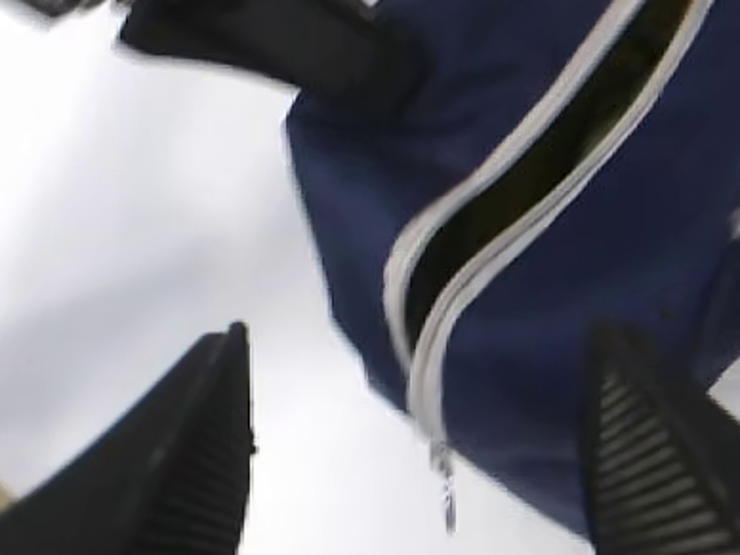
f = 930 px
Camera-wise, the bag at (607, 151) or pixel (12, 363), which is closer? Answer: the bag at (607, 151)
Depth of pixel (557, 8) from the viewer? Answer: 22.0 cm
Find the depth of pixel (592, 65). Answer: 21.4 cm
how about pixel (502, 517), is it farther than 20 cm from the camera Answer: yes
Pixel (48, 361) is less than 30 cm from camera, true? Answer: no
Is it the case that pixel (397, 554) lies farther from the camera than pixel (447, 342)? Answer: yes
